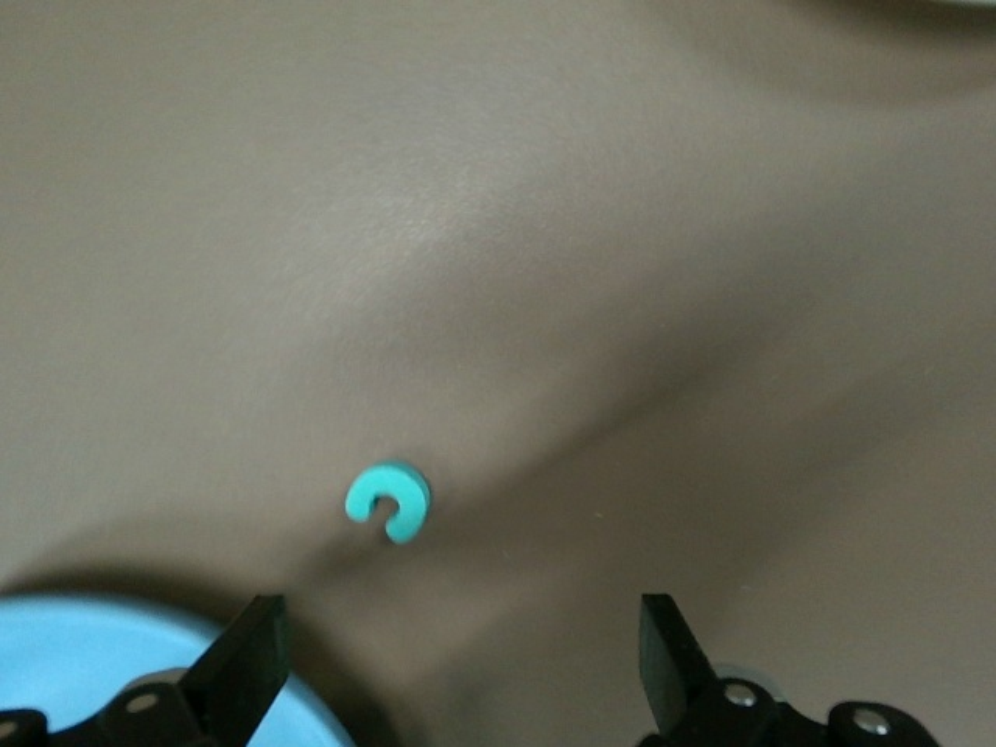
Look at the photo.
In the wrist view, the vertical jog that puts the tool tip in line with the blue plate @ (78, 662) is 3 cm down.
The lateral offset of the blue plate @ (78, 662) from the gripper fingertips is 13 cm to the left.
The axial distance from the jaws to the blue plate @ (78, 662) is 3 cm.
